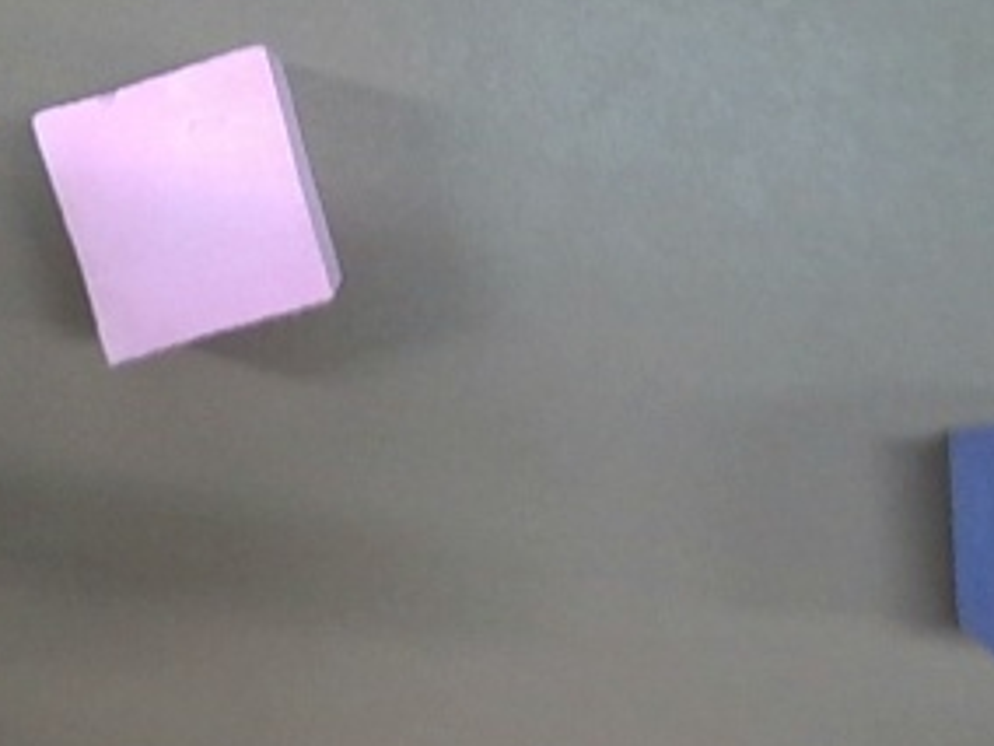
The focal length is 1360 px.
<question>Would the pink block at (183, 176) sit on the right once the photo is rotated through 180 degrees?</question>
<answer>yes</answer>
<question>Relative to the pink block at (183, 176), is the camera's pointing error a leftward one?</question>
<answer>no</answer>
